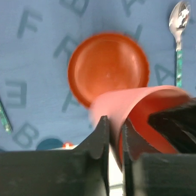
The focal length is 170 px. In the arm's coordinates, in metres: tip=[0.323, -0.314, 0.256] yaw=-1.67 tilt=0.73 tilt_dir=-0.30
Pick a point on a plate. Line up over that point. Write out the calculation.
Plate: pixel (107, 68)
Where the gripper would land: (116, 119)
Offset right in the picture ≈ 0.017 m, after correcting for the viewing angle (in raw pixels, the point is left of the landing spot)
Offset up in the picture ≈ 0.050 m
Picture right, in the arm's axes = (cos(yaw), sin(yaw)) = (cos(-1.67), sin(-1.67)) = (-0.099, -0.995)
Picture up, in the arm's axes = (-sin(yaw), cos(yaw)) = (0.995, -0.099)
Move = offset right × picture right + offset up × picture up = 0.017 × (-0.099, -0.995) + 0.050 × (0.995, -0.099) = (0.048, -0.022) m
Goal = tip + move = (0.323, -0.314) + (0.048, -0.022) = (0.371, -0.336) m
Distance to move = √(0.048² + (-0.022)²) = 0.053 m
Already lined up (within 0.02 m)? 0.053 ≥ 0.02, so no
